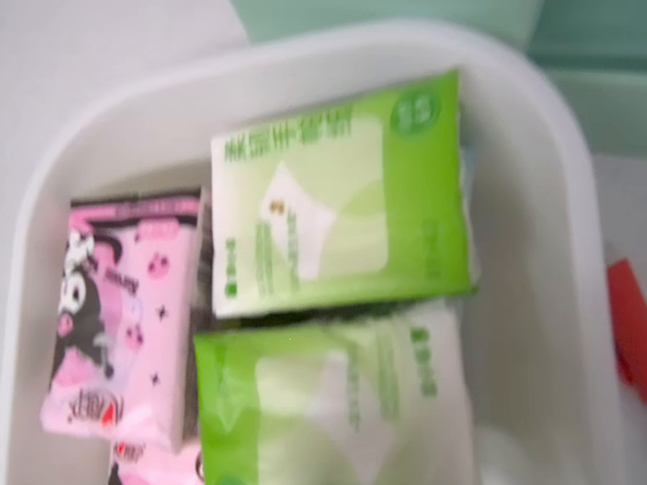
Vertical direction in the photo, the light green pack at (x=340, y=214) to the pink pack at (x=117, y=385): down.
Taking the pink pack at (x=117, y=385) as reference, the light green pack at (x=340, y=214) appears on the right side in the photo.
